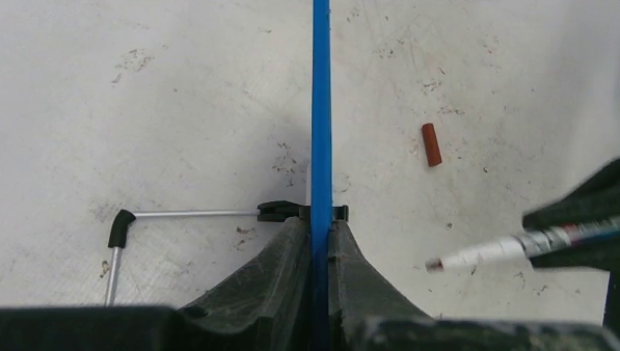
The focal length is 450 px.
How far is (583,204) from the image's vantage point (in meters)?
0.193

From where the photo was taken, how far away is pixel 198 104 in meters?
0.362

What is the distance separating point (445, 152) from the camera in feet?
1.408

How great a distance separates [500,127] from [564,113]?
10.6 cm

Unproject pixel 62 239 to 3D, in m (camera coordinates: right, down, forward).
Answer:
(-0.161, 0.042, 0.301)

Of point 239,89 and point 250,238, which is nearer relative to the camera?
point 250,238

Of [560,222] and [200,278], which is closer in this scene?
[560,222]

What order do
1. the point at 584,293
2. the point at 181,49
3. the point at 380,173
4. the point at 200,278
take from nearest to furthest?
the point at 200,278 → the point at 181,49 → the point at 380,173 → the point at 584,293

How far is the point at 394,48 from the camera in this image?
1.474 feet

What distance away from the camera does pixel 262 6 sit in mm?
412

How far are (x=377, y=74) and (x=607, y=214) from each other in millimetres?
277

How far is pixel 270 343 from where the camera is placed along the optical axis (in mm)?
64

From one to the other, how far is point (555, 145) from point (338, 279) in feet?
1.565

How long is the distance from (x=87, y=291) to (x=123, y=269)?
0.080 feet

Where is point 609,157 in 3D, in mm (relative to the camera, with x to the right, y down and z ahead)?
(352, -21, 507)

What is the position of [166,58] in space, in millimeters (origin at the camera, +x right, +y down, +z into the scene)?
(-114, -93, 365)

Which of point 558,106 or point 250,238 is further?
point 558,106

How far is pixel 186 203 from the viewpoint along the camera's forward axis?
334mm

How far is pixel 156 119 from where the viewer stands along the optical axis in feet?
1.137

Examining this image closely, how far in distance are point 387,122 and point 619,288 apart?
302 mm

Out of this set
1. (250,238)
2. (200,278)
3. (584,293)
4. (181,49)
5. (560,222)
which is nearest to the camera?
(560,222)

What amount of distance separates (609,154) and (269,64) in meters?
0.411

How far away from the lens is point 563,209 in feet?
0.648
